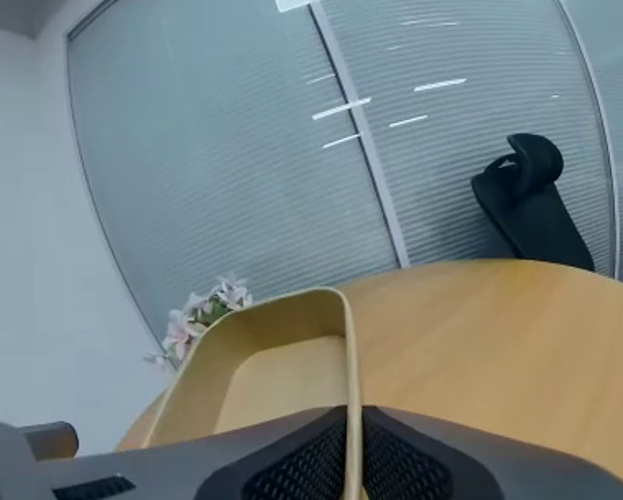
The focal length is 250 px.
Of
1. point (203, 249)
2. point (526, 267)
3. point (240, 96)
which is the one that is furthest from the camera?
point (203, 249)

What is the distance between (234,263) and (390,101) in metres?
0.751

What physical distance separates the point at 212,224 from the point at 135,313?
21.14 inches

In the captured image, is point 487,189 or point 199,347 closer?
point 199,347

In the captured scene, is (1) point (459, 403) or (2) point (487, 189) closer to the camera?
(1) point (459, 403)

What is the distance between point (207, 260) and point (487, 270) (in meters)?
0.883

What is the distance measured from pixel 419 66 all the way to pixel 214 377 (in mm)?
959

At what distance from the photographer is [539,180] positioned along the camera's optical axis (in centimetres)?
52.4

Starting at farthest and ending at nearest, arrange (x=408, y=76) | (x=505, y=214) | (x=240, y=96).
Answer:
(x=240, y=96) → (x=408, y=76) → (x=505, y=214)

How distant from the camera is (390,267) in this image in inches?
32.28

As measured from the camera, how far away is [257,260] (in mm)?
874

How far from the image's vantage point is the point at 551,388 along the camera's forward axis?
0.500ft

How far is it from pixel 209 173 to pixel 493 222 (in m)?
0.866

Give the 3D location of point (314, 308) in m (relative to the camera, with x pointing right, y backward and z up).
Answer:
(0.001, -0.154, -0.037)

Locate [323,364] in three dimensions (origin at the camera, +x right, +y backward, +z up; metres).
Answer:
(0.005, -0.146, -0.071)

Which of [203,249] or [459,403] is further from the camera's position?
[203,249]

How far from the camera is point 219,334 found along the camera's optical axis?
16.4cm

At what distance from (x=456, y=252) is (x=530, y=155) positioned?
0.405 metres

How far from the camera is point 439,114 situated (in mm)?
703

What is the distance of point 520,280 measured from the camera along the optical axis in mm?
373

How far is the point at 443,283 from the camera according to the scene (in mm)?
513

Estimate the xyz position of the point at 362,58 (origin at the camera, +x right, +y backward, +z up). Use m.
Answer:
(0.136, -0.704, 0.624)

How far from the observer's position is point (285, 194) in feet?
2.695
